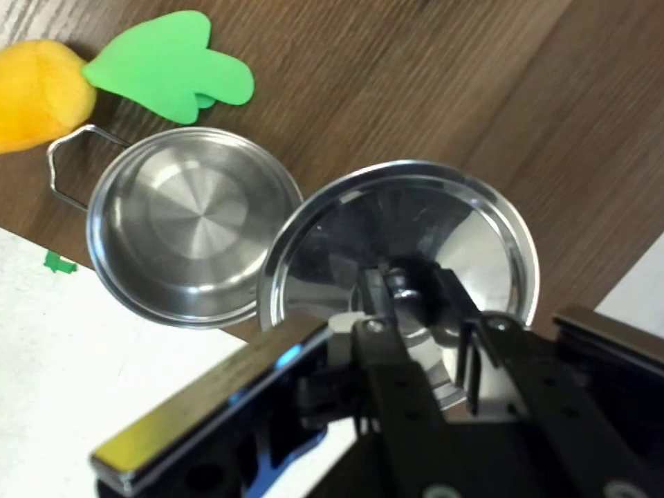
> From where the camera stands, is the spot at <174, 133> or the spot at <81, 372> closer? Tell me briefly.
The spot at <174, 133>.
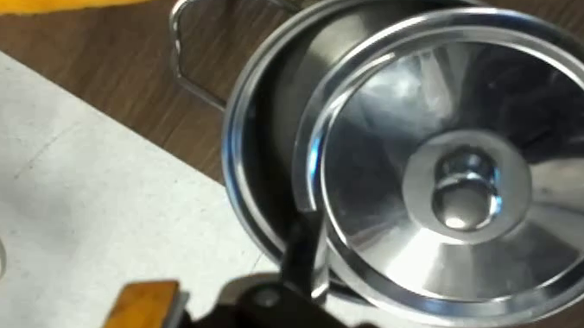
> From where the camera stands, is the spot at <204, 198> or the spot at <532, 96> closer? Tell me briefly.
The spot at <532, 96>.
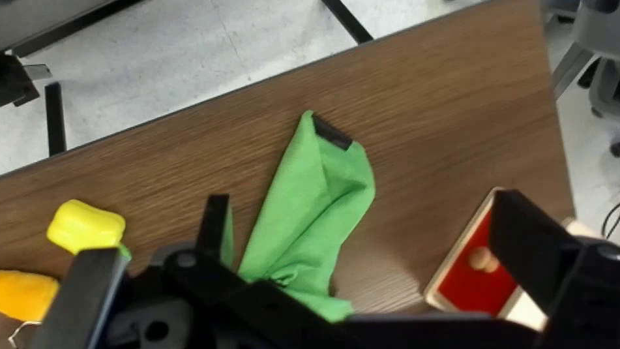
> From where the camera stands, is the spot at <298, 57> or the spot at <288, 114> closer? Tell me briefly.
The spot at <288, 114>.
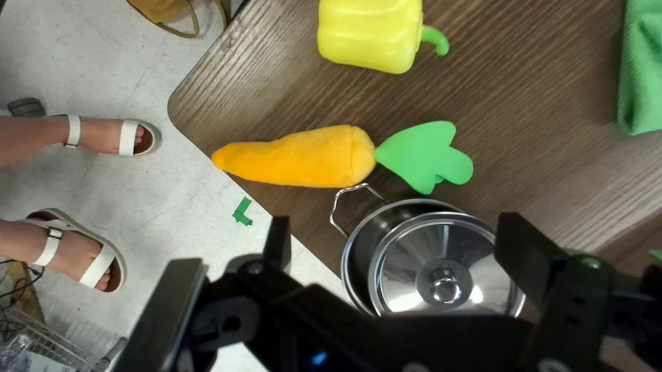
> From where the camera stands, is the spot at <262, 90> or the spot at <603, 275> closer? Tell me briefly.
The spot at <603, 275>.
